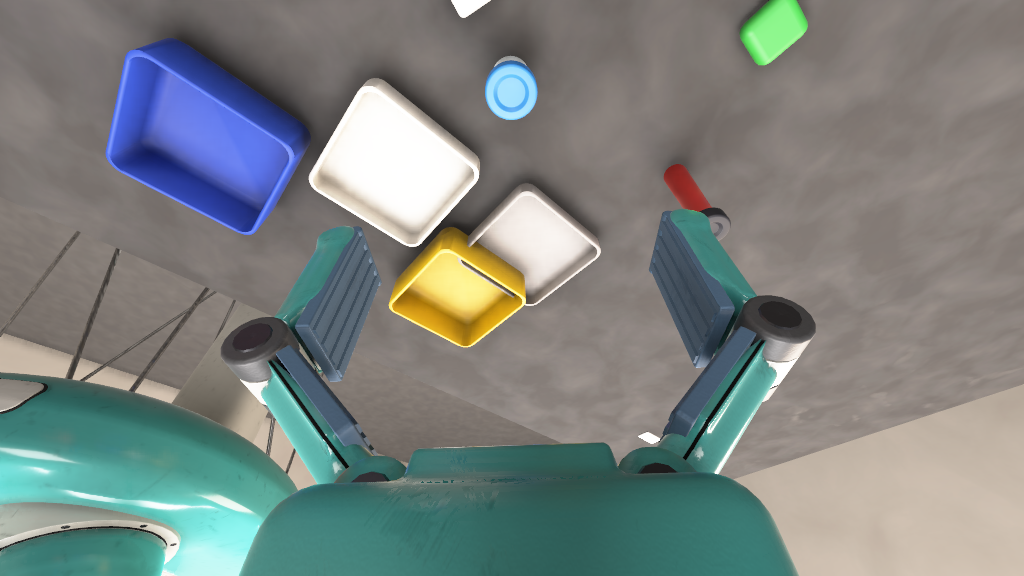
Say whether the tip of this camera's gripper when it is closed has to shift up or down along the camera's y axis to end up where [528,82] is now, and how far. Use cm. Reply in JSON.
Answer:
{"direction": "up", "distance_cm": 10.2}

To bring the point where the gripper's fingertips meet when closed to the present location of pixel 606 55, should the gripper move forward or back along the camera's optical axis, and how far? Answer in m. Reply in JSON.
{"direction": "forward", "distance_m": 0.110}

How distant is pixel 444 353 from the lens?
446mm

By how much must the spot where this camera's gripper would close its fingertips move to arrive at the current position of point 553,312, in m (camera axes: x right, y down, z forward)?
(0.042, 0.039, 0.267)

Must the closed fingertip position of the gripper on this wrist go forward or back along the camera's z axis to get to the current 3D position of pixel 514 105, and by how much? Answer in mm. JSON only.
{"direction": "forward", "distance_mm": 98}

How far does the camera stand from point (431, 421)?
212.9 centimetres

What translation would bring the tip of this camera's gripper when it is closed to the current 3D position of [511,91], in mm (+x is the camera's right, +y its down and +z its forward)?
(0, -100, 93)

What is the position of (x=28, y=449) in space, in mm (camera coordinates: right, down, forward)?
(-424, 142, 346)

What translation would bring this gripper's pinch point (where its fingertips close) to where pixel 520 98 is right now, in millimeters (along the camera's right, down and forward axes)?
(5, -97, 96)

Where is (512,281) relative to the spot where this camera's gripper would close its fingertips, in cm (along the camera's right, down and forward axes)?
(0.0, 0.9, 20.1)

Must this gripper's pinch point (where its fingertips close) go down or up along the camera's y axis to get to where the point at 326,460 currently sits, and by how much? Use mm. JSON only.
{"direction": "down", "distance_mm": 48}

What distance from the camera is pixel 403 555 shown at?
0.048 metres

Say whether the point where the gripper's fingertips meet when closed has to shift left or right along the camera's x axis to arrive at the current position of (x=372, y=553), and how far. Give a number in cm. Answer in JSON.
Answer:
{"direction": "left", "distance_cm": 1.7}

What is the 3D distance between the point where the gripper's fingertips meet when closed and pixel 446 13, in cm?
17.8

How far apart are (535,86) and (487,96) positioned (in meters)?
0.028

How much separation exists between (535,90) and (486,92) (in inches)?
1.11

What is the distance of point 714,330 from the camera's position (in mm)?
99

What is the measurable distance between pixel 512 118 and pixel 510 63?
0.029 m

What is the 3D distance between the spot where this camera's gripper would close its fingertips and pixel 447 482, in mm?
90

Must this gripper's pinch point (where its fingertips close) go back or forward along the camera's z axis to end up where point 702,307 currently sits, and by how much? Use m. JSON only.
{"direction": "back", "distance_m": 0.033}
